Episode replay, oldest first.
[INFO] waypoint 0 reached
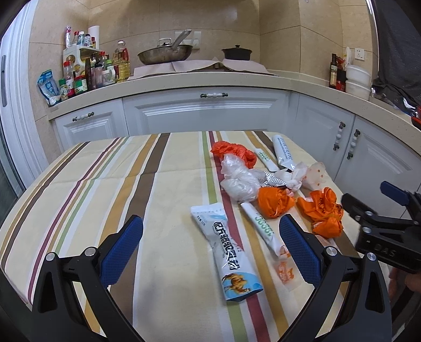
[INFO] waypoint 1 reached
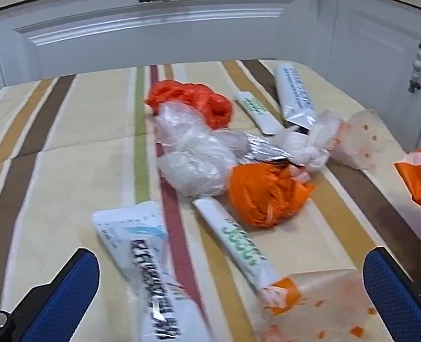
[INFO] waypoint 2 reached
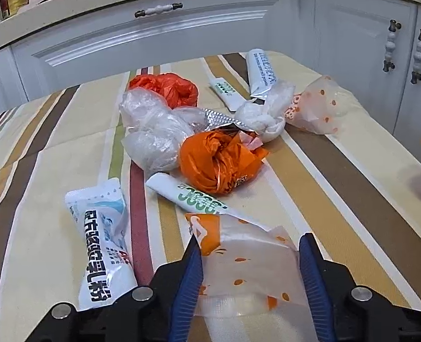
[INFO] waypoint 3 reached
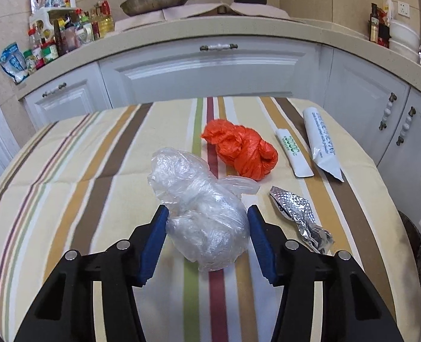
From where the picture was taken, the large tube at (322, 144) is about 20.1 centimetres away.
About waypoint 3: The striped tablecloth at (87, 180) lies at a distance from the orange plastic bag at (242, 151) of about 20.2 centimetres.
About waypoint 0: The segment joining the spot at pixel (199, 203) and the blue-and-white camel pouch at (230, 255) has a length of 11.1 centimetres.
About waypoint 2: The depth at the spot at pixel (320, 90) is 21.5 centimetres.
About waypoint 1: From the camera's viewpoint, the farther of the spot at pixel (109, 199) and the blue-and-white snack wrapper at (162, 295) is the spot at pixel (109, 199).
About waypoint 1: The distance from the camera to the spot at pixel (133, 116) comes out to 33.6 centimetres.
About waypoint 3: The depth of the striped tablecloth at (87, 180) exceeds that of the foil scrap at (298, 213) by 6.5 centimetres.
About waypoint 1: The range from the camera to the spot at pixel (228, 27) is 71.2 centimetres.
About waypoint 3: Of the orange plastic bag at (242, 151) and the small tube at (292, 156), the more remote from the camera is the small tube.
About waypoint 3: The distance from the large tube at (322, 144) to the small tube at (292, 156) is 4.6 centimetres.
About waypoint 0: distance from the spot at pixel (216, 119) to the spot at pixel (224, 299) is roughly 69.4 centimetres
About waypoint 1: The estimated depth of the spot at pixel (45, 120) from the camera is 33.7 centimetres.
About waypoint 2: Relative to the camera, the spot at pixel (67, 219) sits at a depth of 19.2 centimetres.
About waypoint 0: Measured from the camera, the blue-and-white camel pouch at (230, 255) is 14.0 centimetres away.
